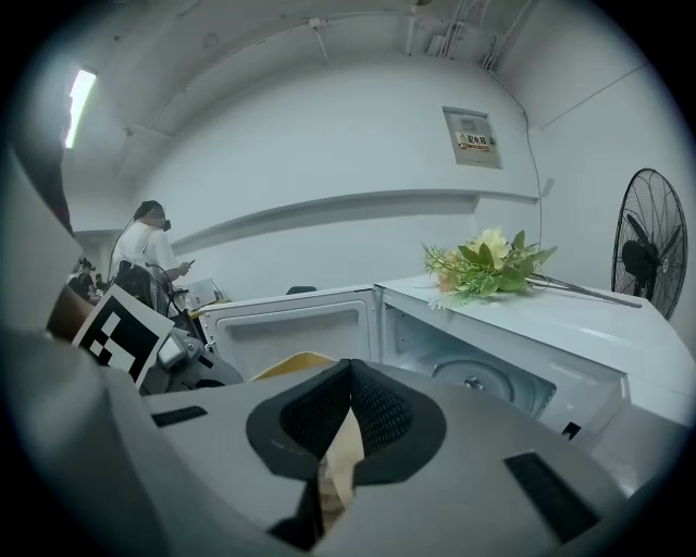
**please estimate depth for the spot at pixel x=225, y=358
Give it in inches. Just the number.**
10.6

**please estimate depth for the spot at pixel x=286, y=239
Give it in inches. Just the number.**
52.2

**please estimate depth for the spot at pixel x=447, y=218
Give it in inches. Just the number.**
45.3

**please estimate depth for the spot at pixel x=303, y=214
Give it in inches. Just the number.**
50.1

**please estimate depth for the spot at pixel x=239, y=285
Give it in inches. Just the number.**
57.4

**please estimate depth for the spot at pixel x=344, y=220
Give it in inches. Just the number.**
49.3

